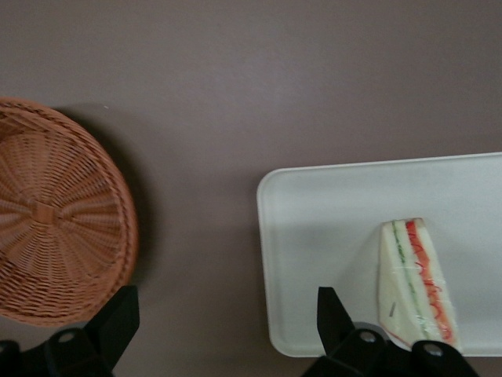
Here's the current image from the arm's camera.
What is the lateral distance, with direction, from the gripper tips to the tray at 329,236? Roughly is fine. Right 111 millimetres.
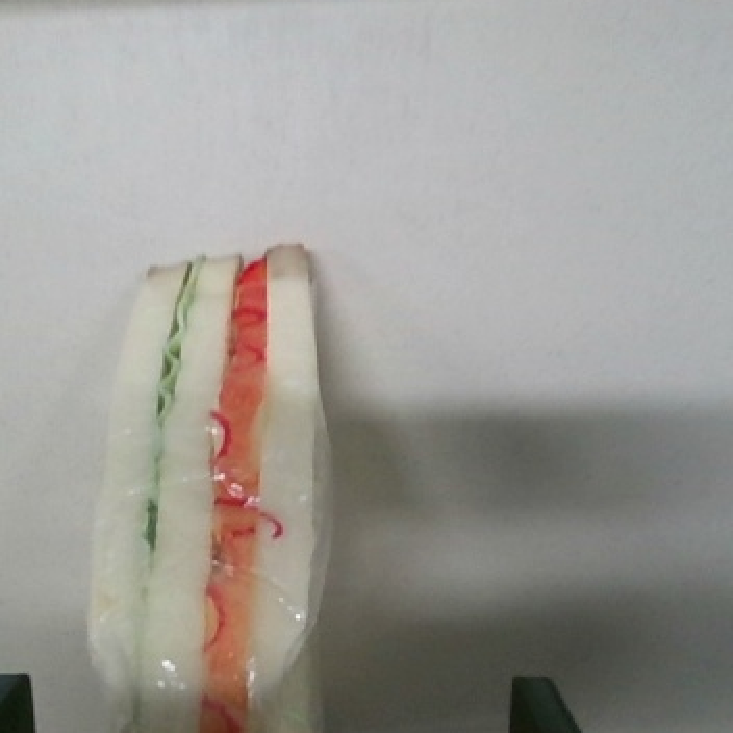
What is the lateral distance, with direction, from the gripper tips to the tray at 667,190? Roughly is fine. Right 103 millimetres.
